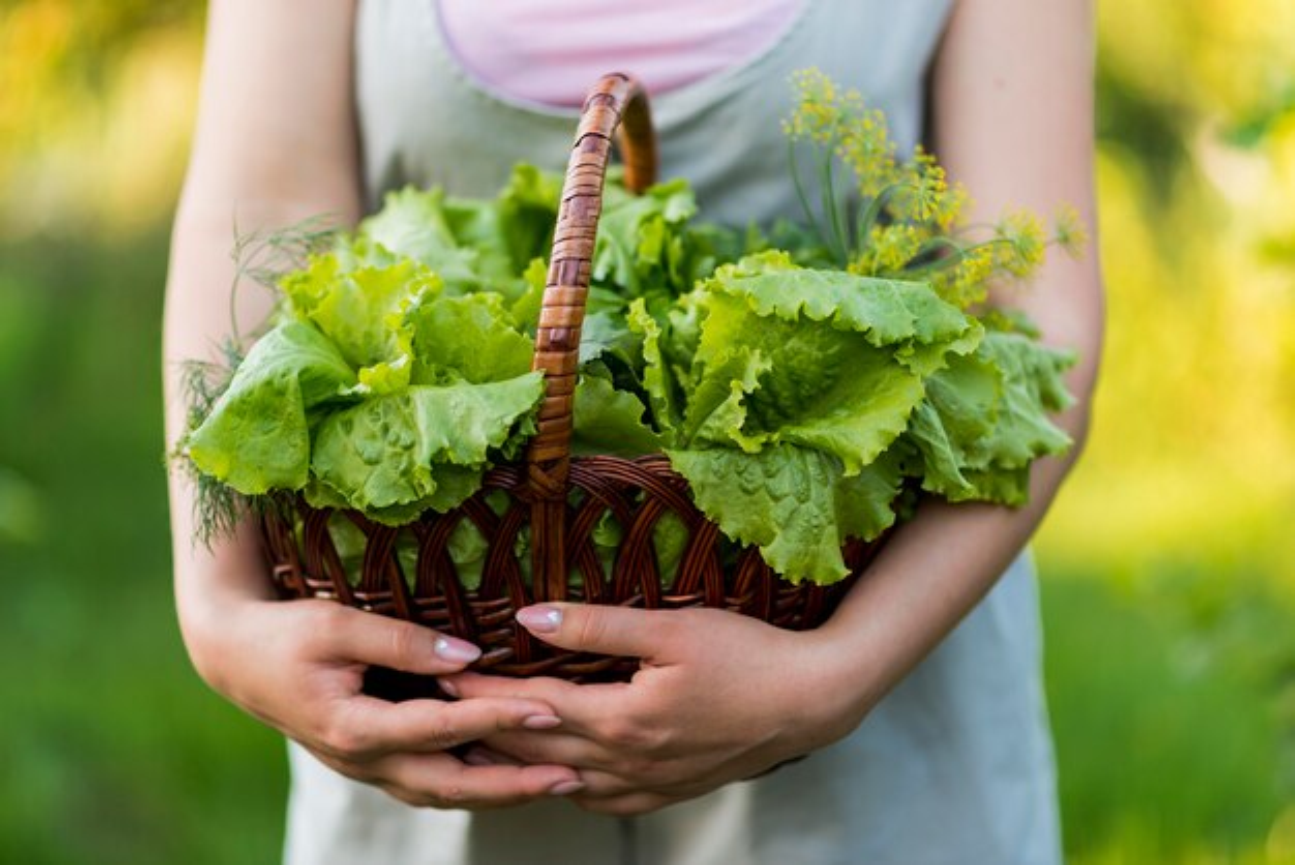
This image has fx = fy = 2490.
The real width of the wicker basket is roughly 0.25 m.
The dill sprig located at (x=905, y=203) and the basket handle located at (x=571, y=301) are 0.18 m apart.
